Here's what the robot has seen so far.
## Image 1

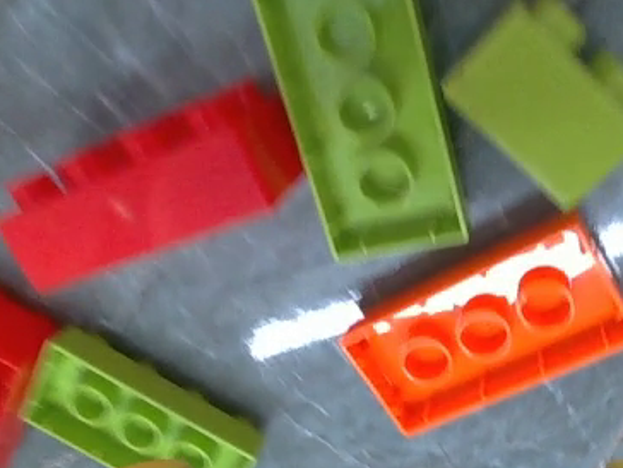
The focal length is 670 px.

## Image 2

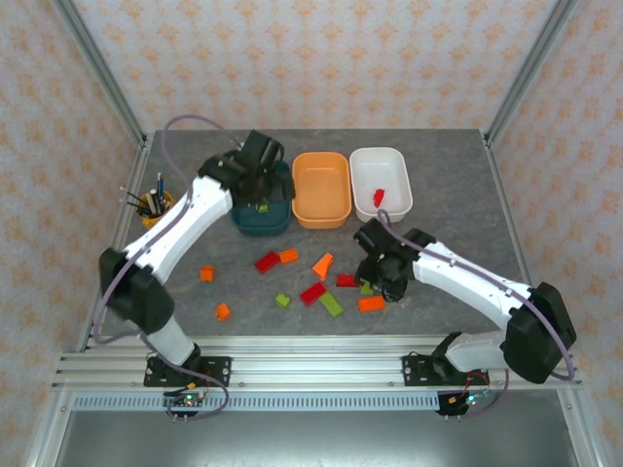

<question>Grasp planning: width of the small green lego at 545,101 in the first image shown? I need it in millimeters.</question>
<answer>about 33 millimetres</answer>
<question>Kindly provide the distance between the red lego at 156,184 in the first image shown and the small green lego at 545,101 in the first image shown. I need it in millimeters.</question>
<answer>about 77 millimetres</answer>
